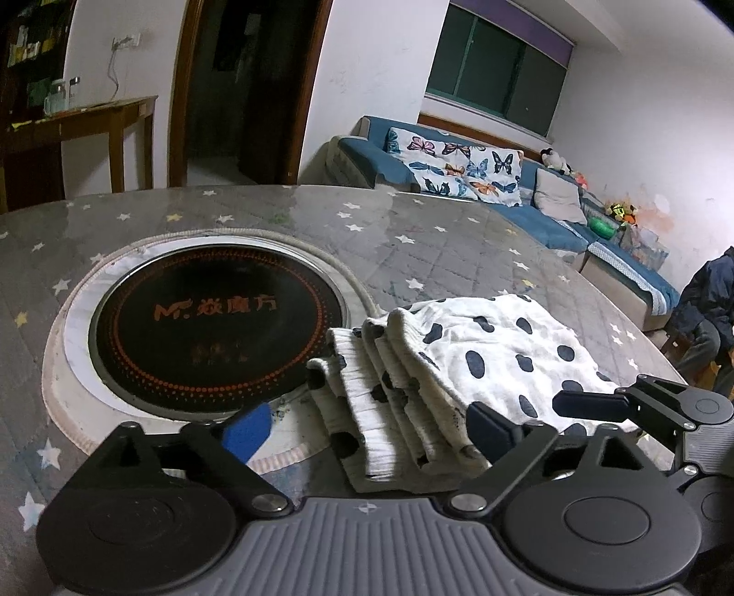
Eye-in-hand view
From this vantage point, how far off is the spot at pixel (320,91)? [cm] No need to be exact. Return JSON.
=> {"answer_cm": 176}
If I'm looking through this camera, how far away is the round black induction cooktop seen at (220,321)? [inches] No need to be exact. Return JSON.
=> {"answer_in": 11}
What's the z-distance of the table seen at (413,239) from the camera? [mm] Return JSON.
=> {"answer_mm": 473}
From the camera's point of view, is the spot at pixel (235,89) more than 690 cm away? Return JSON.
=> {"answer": false}
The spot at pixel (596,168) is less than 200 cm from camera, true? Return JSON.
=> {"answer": false}
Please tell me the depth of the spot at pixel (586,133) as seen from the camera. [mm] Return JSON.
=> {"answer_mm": 2557}
